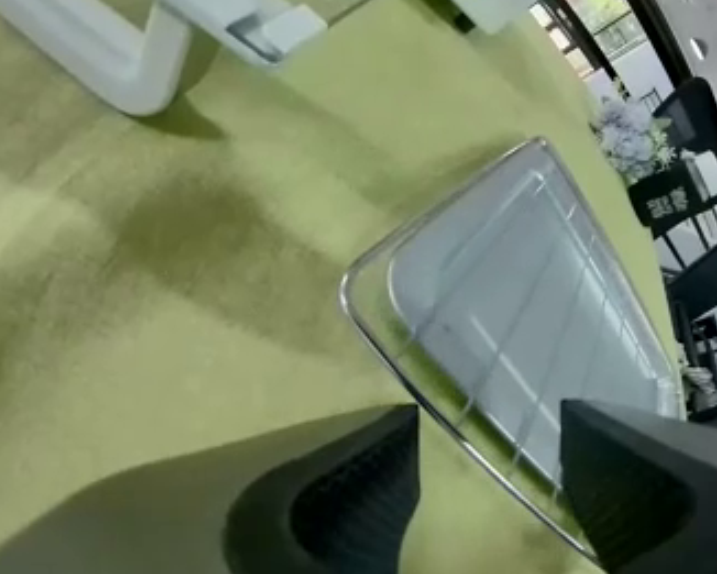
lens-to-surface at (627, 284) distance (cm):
23
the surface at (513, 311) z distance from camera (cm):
16
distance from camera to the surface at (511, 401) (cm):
14
